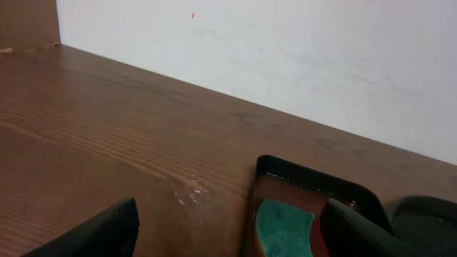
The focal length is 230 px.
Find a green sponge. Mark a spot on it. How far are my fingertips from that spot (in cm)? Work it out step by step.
Where the fingertips would meet: pixel (228, 210), depth ≈ 9.5 cm
Green sponge: pixel (283, 221), depth ≈ 26.9 cm
Ahead = object depth - fingertip depth = 26.9 - 9.5 = 17.4 cm
Right of the fingertips ≈ 6.2 cm
Down from the fingertips ≈ 7.4 cm
Distance = √(ahead² + right² + down²) = √(17.4² + 6.2² + 7.4²) = 19.9 cm
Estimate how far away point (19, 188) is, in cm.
25.7
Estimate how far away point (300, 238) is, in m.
0.258
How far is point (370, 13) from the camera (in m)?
0.478
